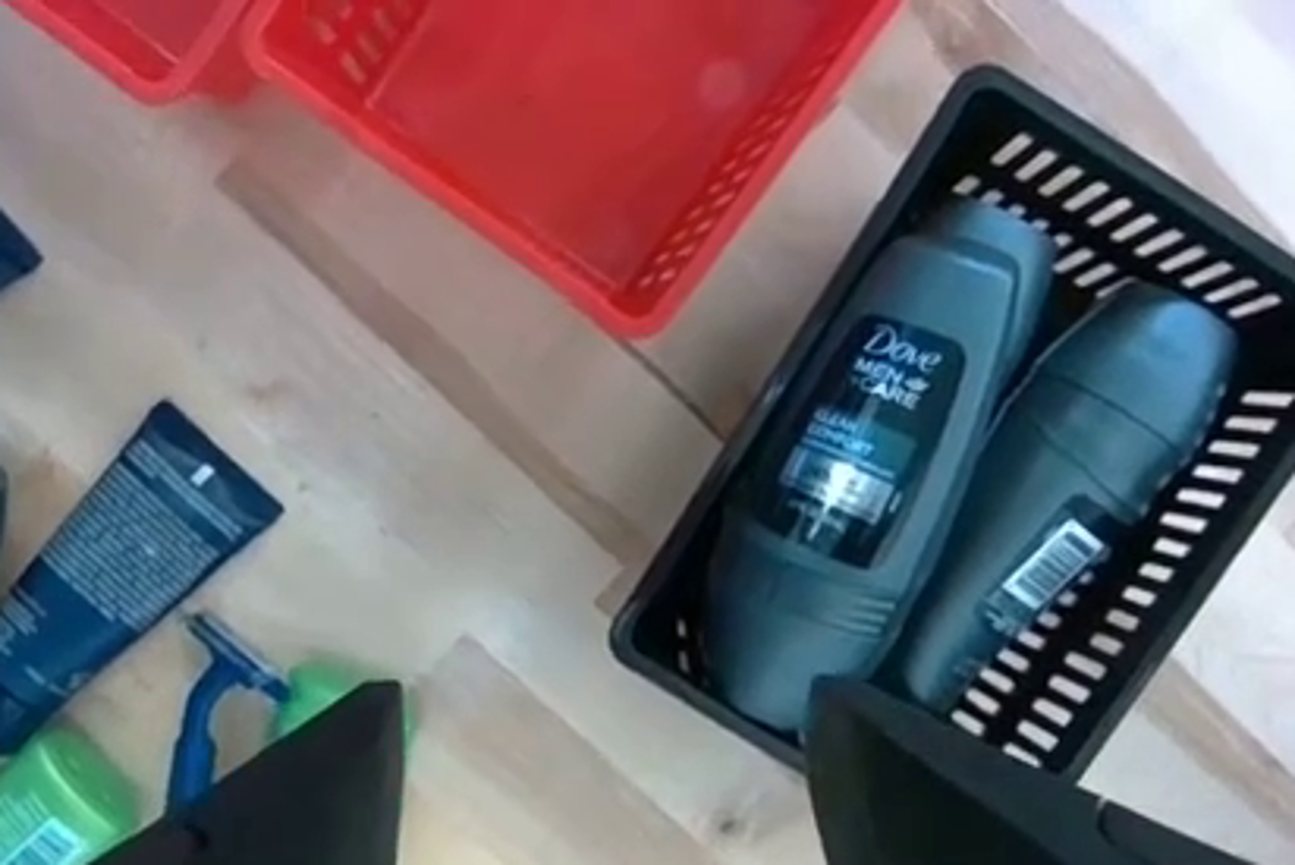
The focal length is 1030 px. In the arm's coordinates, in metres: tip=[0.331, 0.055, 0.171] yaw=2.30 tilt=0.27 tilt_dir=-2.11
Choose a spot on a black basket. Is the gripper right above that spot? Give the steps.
Black basket: at (1013, 152)
Going straight down, the gripper lands at: (619, 561)
Offset right in the image ≈ 0.091 m
Offset up in the image ≈ 0.100 m
Image right, in the arm's axes = (cos(yaw), sin(yaw)) = (cos(2.30), sin(2.30)) = (-0.666, 0.746)
Image up, in the arm's axes = (-sin(yaw), cos(yaw)) = (-0.746, -0.666)
Move = offset right × image right + offset up × image up = 0.091 × (-0.666, 0.746) + 0.100 × (-0.746, -0.666) = (-0.135, 0.001) m
Target = tip + move = (0.331, 0.055) + (-0.135, 0.001) = (0.196, 0.056) m
Length of the move = √((-0.135)² + 0.001²) = 0.135 m
Lined up (within 0.02 m)? 0.135 ≥ 0.02, so no
